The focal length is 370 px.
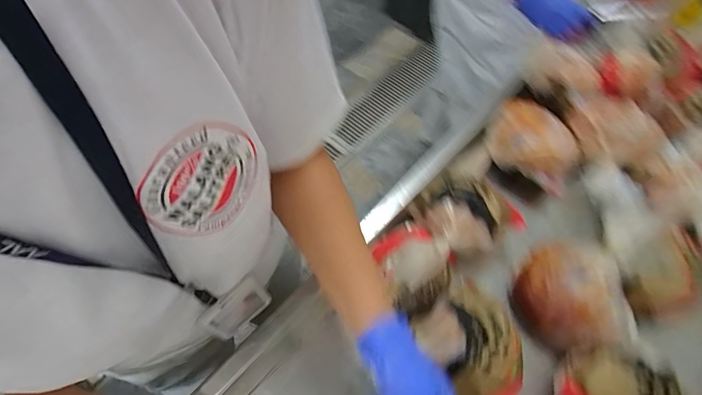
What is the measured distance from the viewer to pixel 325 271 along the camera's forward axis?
0.361 metres

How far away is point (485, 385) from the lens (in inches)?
15.96

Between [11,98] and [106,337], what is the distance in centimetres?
17.3

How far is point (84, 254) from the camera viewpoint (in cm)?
20.8

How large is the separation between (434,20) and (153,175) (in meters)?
0.975

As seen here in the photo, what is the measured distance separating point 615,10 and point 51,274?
0.915 meters

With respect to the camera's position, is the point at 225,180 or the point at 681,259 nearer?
the point at 225,180

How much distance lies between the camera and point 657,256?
0.459m

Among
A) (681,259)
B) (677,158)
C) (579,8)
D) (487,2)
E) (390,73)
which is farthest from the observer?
(390,73)

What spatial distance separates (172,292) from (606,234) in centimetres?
50.1

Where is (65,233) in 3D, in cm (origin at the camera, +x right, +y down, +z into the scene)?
(-14.3, 1.8, 19.6)

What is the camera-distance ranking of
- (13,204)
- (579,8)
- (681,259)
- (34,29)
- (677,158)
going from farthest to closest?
(579,8) → (677,158) → (681,259) → (13,204) → (34,29)

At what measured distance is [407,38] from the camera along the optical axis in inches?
81.13

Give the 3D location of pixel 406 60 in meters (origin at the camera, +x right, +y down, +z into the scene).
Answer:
(0.296, -0.726, 1.970)

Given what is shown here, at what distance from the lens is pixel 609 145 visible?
0.573 meters

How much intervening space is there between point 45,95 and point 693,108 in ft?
2.780

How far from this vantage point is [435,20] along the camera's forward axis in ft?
3.291

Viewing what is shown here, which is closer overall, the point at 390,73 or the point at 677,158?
the point at 677,158

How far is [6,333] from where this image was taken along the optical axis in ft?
0.692

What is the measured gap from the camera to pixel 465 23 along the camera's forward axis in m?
0.890

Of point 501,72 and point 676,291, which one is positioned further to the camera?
point 501,72

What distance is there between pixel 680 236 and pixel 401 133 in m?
1.242

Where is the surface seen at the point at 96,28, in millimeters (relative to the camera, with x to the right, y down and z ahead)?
(-108, -72, 165)
